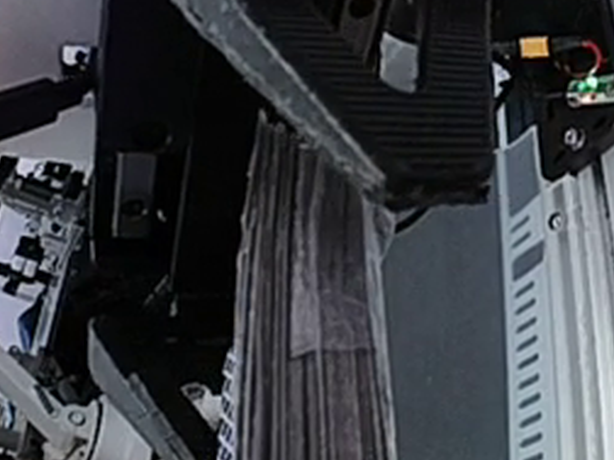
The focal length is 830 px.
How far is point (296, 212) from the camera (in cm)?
11.3
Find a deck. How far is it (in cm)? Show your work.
Location: (335, 363)
Edges: (233, 414), (391, 406)
Apparent size = √((391 − 233)² + (414 − 406)²) = 158 px
Actual size ≈ 1.7 cm
Distance from the camera = focal length × actual size ÷ apparent size = 830 × 1.7 ÷ 158 = 8.9 cm
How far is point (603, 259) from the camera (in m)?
0.402
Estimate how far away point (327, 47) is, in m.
0.105
